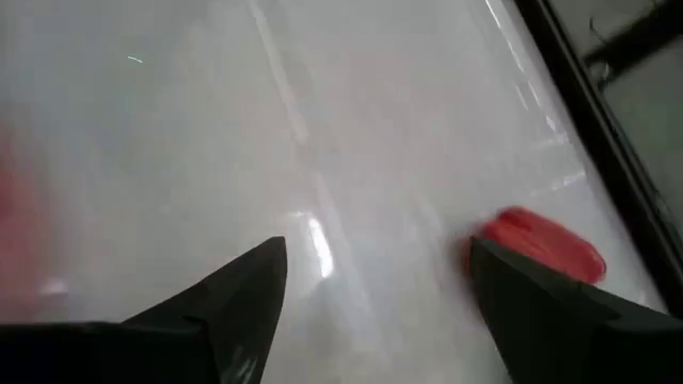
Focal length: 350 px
Is the spot at (332, 324) nearer the camera than the spot at (494, 257) is?
no

farther from camera: the spot at (570, 216) than the spot at (125, 149)?
yes

Okay, how far behind the spot at (348, 314) does the spot at (558, 207) sit, in centimetres?
around 7 centimetres

How far from the camera would you say the spot at (73, 129) is, in centimetres?
around 23 centimetres

Length of the straight line joining the spot at (494, 257) and the spot at (570, 216), in centimetres?
around 27 centimetres

